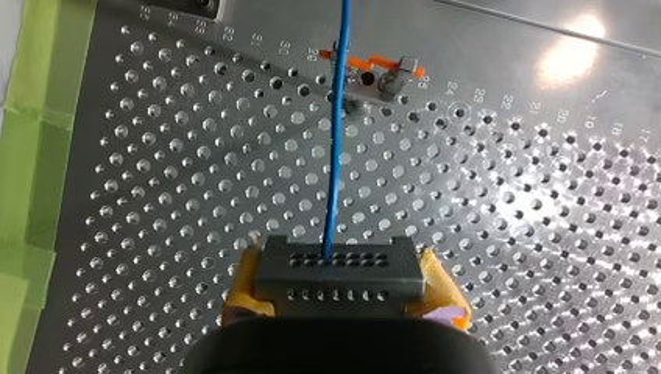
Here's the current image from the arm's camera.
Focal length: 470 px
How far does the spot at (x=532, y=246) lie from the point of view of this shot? That's 0.342 meters.
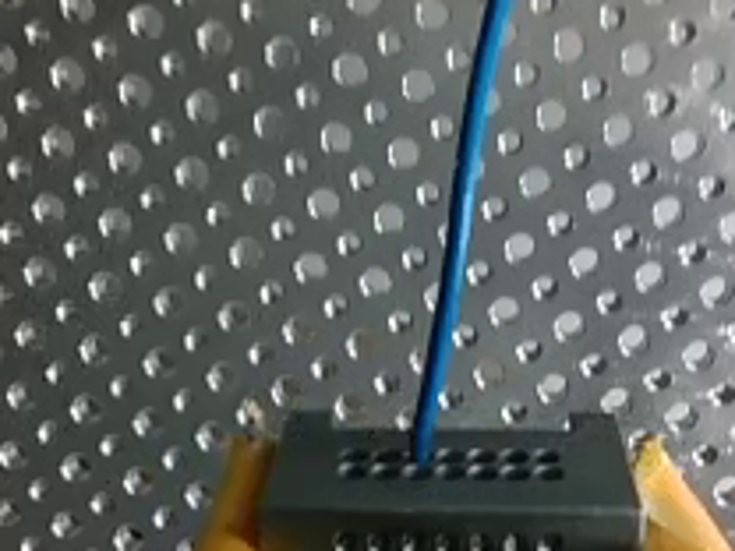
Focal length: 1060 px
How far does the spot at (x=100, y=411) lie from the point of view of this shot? That's 0.337 meters.
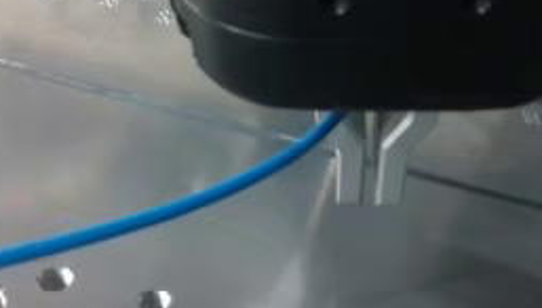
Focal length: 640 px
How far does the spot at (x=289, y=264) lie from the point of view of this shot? That's 0.150 meters.
